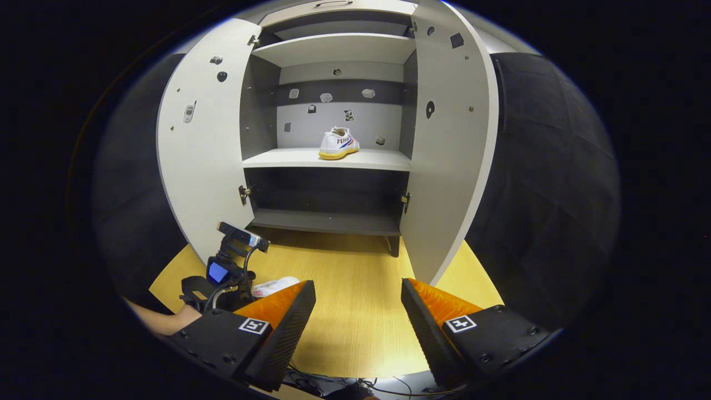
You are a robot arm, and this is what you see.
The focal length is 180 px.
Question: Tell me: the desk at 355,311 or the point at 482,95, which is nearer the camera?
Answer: The desk at 355,311 and the point at 482,95 differ in depth, and the closer of them is the point at 482,95.

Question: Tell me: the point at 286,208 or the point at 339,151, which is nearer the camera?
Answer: The point at 286,208 and the point at 339,151 differ in depth, and the closer of them is the point at 339,151.

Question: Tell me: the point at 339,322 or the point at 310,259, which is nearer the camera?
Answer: The point at 339,322 and the point at 310,259 differ in depth, and the closer of them is the point at 339,322.

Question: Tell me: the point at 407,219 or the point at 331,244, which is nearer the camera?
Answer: The point at 407,219 and the point at 331,244 differ in depth, and the closer of them is the point at 407,219.

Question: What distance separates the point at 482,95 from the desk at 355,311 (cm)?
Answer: The actual distance between the point at 482,95 and the desk at 355,311 is close to 51.0 centimeters.

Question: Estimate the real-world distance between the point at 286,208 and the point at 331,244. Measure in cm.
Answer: A straight line from the point at 286,208 to the point at 331,244 would be 20.9 centimeters long.

